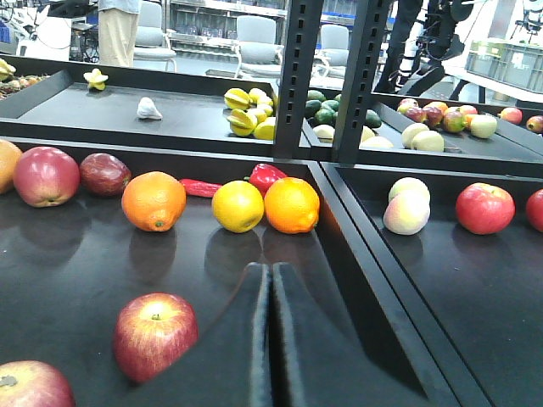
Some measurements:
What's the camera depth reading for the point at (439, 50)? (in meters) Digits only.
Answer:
2.476
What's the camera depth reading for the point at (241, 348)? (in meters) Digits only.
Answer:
0.075
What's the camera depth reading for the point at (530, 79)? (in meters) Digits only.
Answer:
2.275
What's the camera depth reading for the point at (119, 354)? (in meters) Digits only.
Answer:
0.382
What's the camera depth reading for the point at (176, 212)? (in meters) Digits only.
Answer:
0.650
